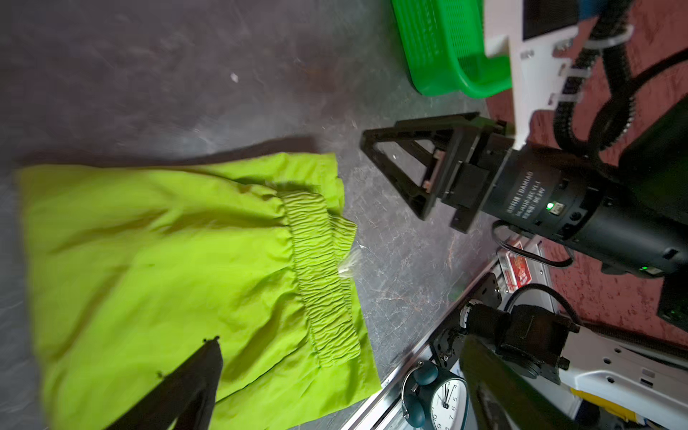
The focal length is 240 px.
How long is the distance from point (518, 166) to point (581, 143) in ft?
0.144

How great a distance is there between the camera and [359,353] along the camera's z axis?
0.281 metres

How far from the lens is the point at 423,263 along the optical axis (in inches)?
15.96

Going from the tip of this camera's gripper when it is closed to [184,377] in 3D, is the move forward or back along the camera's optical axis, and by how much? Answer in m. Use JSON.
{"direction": "back", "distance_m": 0.020}

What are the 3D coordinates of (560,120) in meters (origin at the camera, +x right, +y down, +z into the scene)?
(0.148, -0.058, 0.162)

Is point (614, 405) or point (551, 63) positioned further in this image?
point (614, 405)

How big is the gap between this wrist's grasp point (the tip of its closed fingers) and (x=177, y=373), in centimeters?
5.4

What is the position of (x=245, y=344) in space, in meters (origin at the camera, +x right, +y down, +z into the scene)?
(-0.090, 0.115, 0.227)

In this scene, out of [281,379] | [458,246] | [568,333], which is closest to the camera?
[281,379]

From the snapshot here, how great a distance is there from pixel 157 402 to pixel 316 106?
0.306 m

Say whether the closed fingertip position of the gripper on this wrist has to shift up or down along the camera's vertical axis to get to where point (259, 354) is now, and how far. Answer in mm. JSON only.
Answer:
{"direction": "down", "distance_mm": 70}

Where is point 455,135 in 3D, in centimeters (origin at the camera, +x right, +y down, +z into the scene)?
(7.2, -4.6, 15.2)

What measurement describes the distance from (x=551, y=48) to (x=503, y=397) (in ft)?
0.592

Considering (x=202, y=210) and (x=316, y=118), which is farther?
(x=316, y=118)

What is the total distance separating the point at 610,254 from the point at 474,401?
0.147 m

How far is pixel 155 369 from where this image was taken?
19.9 cm

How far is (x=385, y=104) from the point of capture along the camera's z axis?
36.9 centimetres

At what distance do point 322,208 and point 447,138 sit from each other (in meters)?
0.147

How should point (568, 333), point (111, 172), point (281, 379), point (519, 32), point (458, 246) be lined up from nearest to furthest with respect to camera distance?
point (519, 32), point (111, 172), point (281, 379), point (568, 333), point (458, 246)

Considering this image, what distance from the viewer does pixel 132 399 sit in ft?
0.629

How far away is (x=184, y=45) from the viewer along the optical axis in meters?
0.245

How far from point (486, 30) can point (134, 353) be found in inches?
13.10

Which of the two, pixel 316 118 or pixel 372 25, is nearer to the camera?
pixel 316 118

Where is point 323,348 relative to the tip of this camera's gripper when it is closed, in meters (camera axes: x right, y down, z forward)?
(-0.018, 0.082, 0.160)

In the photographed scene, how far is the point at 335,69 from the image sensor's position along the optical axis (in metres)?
0.328

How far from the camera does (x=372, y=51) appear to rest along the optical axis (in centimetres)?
35.8

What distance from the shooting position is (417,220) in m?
0.399
